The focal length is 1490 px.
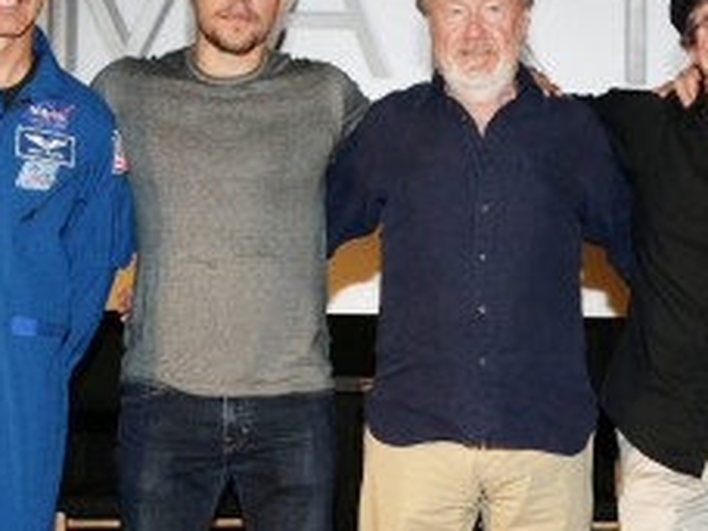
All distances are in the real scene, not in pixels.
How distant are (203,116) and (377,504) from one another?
2.77 feet

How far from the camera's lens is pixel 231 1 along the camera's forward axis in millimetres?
2942

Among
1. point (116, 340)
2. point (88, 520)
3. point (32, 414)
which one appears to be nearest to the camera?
point (32, 414)

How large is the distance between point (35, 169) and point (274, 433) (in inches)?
26.4

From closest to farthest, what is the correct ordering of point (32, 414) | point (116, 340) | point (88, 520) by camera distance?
point (32, 414)
point (88, 520)
point (116, 340)

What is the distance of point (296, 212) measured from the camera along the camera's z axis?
2.98m

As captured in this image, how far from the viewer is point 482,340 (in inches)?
111

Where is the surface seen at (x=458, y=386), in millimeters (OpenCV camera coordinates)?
(197, 229, 2800)

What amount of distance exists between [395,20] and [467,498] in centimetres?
221

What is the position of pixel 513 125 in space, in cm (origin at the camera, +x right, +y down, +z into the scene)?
(31, -27, 291)

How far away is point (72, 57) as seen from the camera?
15.4ft

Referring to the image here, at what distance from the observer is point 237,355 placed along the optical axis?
292cm

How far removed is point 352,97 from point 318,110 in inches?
4.1

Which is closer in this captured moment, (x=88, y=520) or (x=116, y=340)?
(x=88, y=520)

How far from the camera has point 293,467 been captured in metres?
2.92

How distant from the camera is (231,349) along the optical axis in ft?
9.58

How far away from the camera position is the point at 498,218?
9.35 feet

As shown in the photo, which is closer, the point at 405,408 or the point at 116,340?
the point at 405,408

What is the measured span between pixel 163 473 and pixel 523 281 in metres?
0.80

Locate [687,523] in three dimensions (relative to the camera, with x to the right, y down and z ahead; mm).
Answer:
(638, 492, 2783)

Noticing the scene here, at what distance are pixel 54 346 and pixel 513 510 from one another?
0.92m

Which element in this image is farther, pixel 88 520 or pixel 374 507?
pixel 88 520

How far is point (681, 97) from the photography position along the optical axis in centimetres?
293
